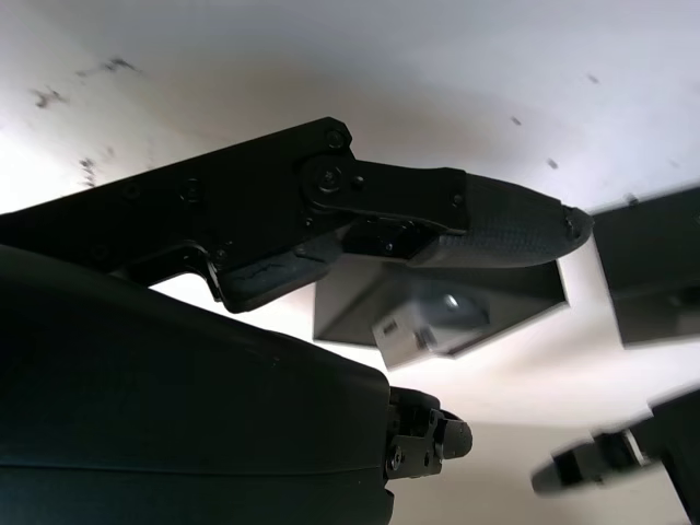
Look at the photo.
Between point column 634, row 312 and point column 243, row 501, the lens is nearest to point column 243, row 501.
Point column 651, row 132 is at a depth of 14.4 cm.
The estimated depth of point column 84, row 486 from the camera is 4.9 cm.
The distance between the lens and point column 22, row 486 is 4.6 cm.
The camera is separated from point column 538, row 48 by 11.9 cm.
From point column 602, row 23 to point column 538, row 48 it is 1.6 cm.
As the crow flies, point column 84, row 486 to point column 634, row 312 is 19.4 cm.
